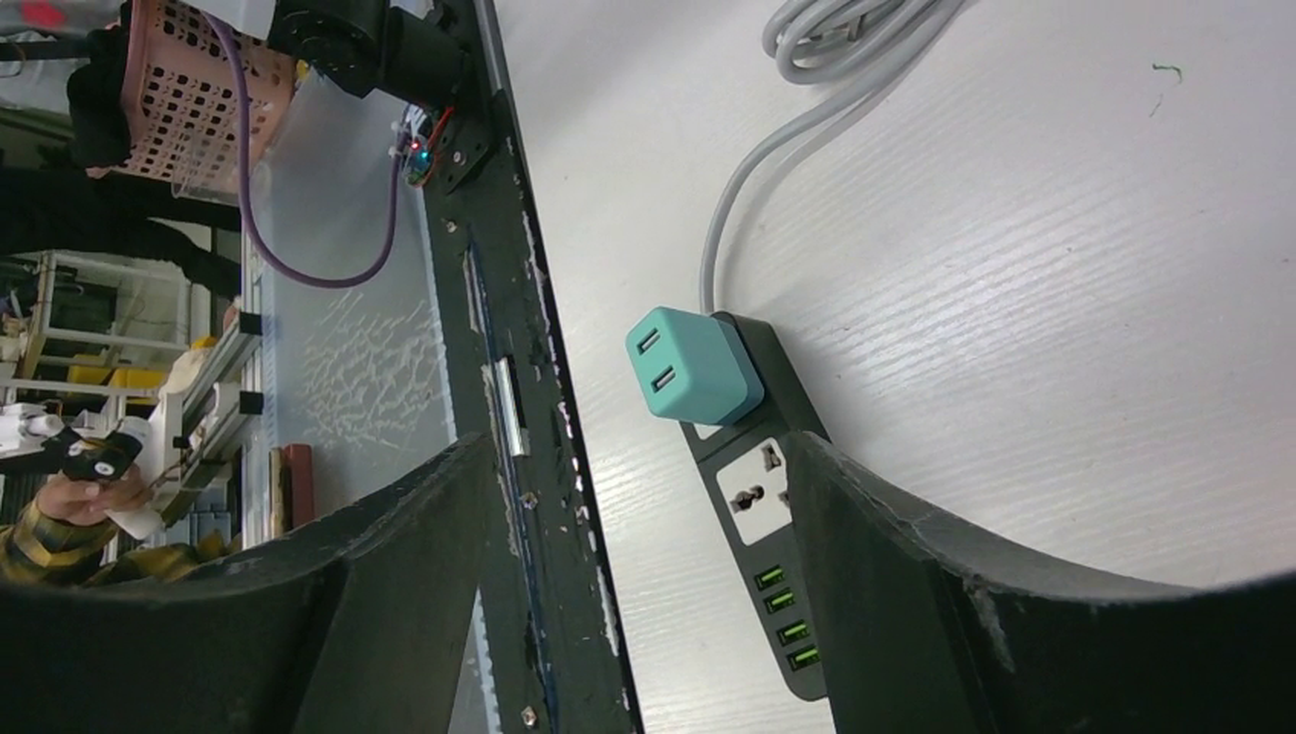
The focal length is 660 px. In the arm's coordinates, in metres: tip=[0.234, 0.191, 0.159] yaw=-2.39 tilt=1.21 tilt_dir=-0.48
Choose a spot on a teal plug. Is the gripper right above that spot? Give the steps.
Teal plug: pixel (699, 383)
Going straight down, the gripper lands at: (896, 465)
Offset right in the image ≈ -0.043 m
Offset up in the image ≈ 0.029 m
Image right, in the arm's axes = (cos(yaw), sin(yaw)) = (cos(-2.39), sin(-2.39)) = (-0.731, -0.683)
Image up, in the arm's axes = (-sin(yaw), cos(yaw)) = (0.683, -0.731)
Move = offset right × image right + offset up × image up = -0.043 × (-0.731, -0.683) + 0.029 × (0.683, -0.731) = (0.051, 0.008) m
Goal = tip + move = (0.234, 0.191) + (0.051, 0.008) = (0.285, 0.199) m
Distance to move = √(0.051² + 0.008²) = 0.052 m
Lined up (within 0.02 m)? 0.052 ≥ 0.02, so no
